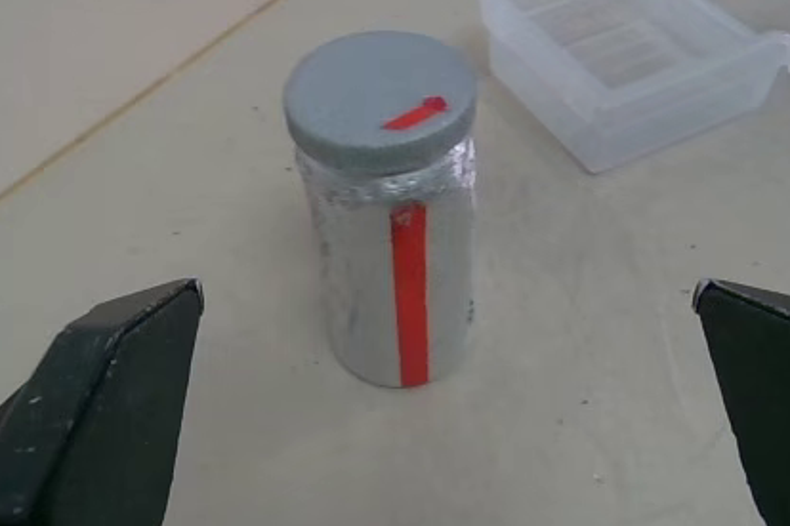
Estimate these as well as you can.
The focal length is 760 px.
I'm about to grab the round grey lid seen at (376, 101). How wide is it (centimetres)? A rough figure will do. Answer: 5 cm
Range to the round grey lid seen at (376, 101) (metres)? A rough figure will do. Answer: 0.18 m
